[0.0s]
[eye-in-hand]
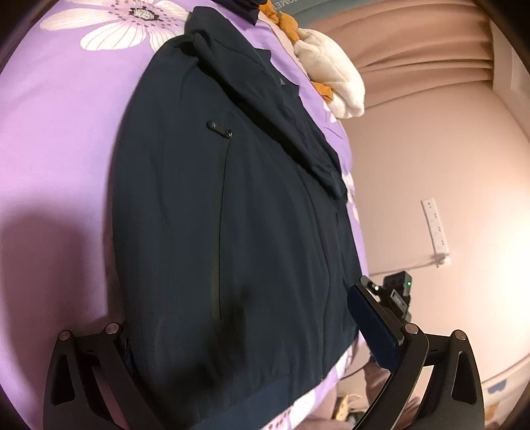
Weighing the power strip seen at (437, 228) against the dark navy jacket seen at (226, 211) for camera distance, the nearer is the dark navy jacket.
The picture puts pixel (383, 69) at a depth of 917 millimeters.
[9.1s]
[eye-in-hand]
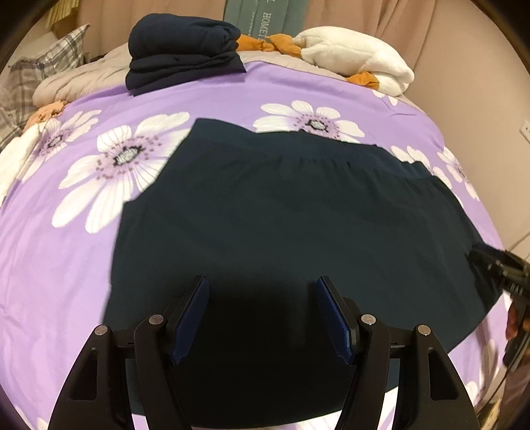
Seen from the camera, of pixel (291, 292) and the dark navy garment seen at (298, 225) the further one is the dark navy garment seen at (298, 225).
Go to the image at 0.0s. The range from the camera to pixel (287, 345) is 166 millimeters.
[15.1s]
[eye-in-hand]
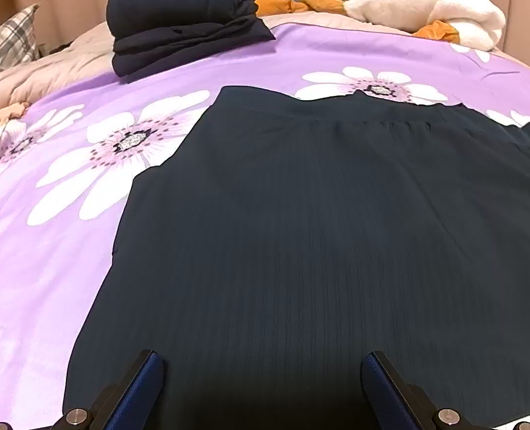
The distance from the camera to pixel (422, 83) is 437 millimeters.
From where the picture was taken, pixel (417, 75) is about 474 millimeters away.
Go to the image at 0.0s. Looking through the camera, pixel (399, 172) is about 1064 millimeters away.
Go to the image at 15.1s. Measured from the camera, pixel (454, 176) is 198 millimeters away.
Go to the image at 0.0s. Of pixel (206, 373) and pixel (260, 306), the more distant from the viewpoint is pixel (260, 306).
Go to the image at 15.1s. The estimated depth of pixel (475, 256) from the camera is 141 millimeters.
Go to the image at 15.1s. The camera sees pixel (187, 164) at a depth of 208 millimeters.
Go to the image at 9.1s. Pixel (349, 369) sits 110 millimeters from the camera.
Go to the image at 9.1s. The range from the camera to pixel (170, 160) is 194 millimeters.
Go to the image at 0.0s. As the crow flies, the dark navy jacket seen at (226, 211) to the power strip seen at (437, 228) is 1222 millimeters.
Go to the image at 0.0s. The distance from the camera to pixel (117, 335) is 61 millimeters.
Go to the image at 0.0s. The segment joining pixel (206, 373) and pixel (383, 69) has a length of 1671 millimeters.
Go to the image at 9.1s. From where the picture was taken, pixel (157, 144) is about 245 millimeters away.
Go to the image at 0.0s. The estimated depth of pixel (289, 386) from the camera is 150 millimeters.
